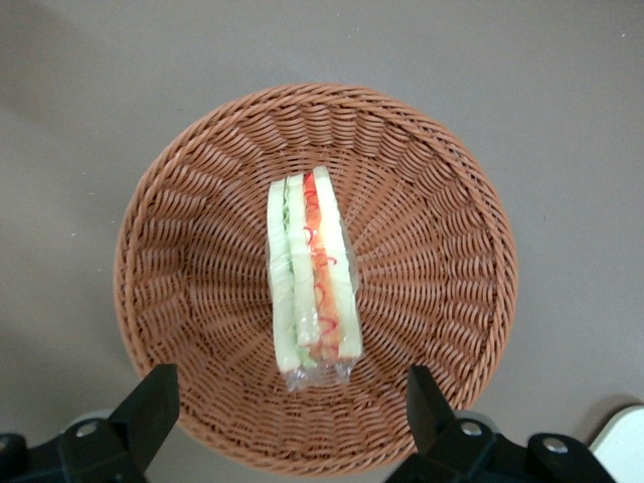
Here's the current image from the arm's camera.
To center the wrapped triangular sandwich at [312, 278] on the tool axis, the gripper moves 0.5 centimeters to the right and 2.3 centimeters up.
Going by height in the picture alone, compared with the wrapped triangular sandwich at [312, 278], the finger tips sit lower.
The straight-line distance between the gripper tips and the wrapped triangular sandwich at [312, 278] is 7.4 centimeters.
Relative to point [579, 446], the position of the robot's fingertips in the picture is higher.
